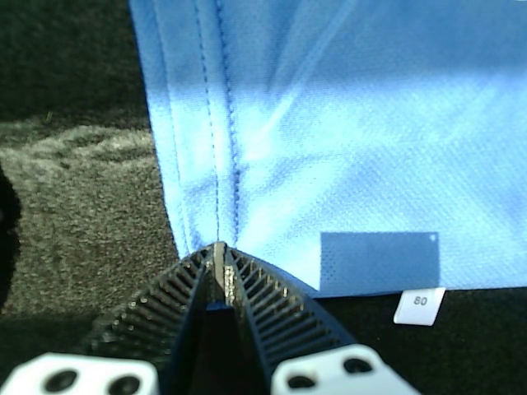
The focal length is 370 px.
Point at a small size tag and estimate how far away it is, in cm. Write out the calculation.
Position in the image: (419, 307)
Edges: (398, 304), (439, 307)
Span in the image = sqrt((439 - 398)^2 + (307 - 304)^2) = 41 px
Actual span: about 1.6 cm
Distance = focal length * actual span / span in the image = 370 * 1.6 / 41 = 14.4 cm
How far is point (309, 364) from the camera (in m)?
0.074
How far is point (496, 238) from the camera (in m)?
0.131
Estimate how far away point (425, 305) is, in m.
0.141
